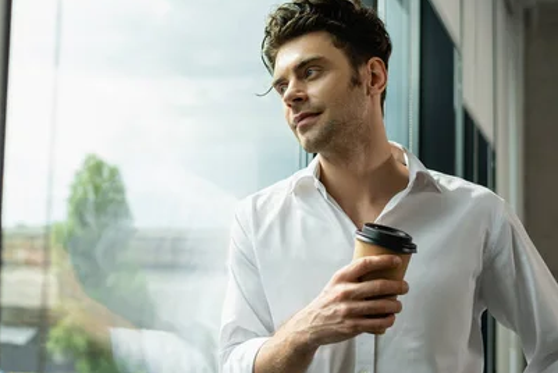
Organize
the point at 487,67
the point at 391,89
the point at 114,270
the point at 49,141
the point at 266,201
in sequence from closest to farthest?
the point at 49,141 < the point at 114,270 < the point at 266,201 < the point at 391,89 < the point at 487,67

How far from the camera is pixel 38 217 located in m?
0.95

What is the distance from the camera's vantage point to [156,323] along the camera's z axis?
1.38 metres

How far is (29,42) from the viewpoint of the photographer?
0.95 meters

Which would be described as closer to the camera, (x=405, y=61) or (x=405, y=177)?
(x=405, y=177)

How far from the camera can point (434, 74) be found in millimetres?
3193

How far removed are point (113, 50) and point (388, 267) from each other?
609 millimetres

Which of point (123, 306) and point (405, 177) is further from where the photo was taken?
point (405, 177)

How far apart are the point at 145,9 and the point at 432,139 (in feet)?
6.57

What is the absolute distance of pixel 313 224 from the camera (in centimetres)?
139

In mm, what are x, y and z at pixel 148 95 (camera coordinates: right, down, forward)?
(-254, -177, 1381)

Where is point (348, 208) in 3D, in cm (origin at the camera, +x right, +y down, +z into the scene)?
(14, 4, 145)

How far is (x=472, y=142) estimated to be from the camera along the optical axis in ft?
10.9

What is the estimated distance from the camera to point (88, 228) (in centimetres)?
114

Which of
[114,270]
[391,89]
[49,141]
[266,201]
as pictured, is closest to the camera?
[49,141]

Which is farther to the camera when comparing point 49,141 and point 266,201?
point 266,201

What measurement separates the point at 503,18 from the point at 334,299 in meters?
2.27

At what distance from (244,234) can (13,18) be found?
66 cm

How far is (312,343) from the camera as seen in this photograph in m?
1.16

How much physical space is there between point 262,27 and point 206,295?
770mm

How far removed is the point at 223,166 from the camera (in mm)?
1714

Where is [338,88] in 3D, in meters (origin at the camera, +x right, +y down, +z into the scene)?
(0.11, -0.19, 1.39)

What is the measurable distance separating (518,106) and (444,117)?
1.12ft
